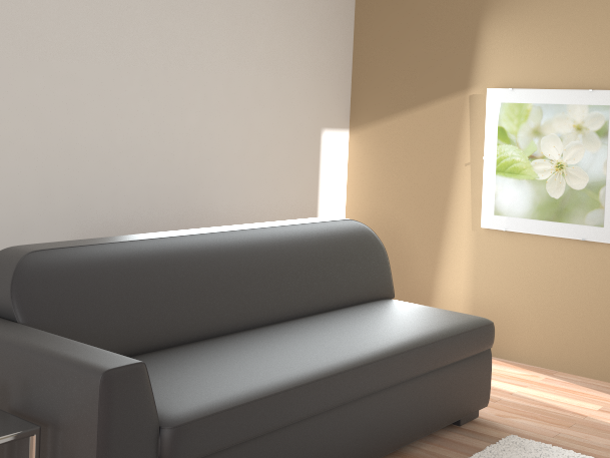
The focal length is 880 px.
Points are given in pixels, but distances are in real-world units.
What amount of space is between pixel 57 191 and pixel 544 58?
8.87 ft

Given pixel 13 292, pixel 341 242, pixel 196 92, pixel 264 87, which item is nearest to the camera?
pixel 13 292

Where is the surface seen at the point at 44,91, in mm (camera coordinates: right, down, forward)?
(-1169, -618, 3965)

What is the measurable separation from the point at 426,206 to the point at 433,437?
1.88 metres

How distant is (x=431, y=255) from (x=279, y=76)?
1425 millimetres

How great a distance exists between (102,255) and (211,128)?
1711 millimetres

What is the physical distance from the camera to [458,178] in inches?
207

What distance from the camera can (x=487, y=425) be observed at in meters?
4.02

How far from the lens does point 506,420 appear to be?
13.4ft

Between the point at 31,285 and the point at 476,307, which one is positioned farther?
the point at 476,307

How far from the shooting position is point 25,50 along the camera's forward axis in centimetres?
387

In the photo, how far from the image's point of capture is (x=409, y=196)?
18.0 ft

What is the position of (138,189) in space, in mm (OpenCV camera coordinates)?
(-832, -199, 4454)

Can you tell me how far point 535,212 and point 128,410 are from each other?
3.11 meters

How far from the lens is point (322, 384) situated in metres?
3.05

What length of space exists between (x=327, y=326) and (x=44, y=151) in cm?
150

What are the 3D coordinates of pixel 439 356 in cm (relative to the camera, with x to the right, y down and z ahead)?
(55, 52, 365)

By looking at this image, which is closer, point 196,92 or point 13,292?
point 13,292

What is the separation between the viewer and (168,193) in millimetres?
4611

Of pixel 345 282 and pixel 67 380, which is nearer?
pixel 67 380

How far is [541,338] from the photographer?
16.4ft

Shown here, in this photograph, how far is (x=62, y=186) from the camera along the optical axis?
4.10 metres

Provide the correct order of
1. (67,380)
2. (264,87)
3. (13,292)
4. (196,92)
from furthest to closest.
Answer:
1. (264,87)
2. (196,92)
3. (13,292)
4. (67,380)
